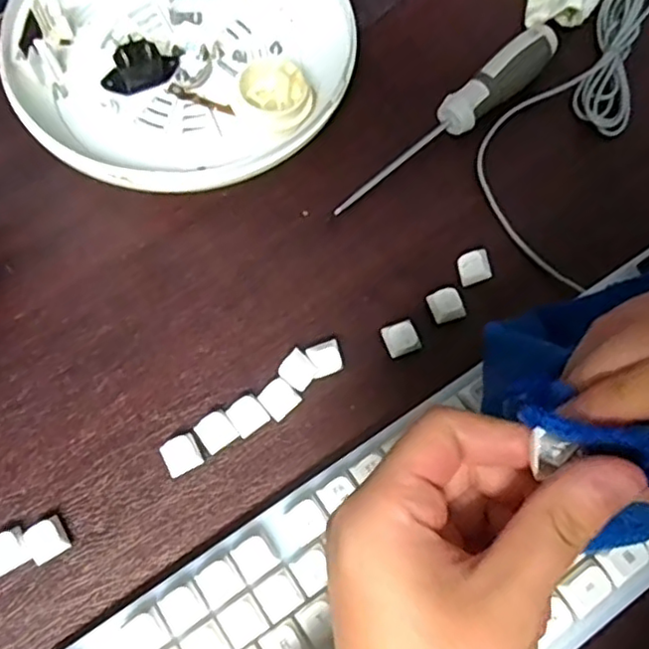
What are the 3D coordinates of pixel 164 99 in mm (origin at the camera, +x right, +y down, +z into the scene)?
(-97, -136, 396)

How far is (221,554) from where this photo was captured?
29.5cm

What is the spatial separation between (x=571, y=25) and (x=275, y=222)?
0.242m

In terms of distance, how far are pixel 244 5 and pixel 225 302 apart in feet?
0.694

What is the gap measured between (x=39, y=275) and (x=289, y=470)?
0.179 metres

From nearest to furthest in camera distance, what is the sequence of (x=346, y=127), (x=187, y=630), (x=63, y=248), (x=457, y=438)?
(x=457, y=438) → (x=187, y=630) → (x=63, y=248) → (x=346, y=127)

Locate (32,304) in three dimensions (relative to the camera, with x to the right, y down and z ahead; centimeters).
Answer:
(-16.1, -1.1, 35.9)

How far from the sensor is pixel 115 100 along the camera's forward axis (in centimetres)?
39.6

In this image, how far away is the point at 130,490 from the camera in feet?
1.070

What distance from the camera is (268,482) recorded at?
329 mm

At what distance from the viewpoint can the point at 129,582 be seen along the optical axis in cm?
31.0

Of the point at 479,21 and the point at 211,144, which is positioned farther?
the point at 479,21

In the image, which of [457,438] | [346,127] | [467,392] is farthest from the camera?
[346,127]

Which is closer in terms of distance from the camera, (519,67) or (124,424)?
(124,424)

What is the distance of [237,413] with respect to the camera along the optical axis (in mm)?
334

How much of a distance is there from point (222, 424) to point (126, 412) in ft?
0.170

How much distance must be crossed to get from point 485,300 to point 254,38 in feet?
0.731

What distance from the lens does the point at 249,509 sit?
32.4 cm

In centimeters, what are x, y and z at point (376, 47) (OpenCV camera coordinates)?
(3.5, -18.6, 44.3)

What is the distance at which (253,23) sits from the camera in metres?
0.430

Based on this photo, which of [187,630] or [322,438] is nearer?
[187,630]

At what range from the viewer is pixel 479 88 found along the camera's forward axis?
394 millimetres

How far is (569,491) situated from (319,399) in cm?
18.1
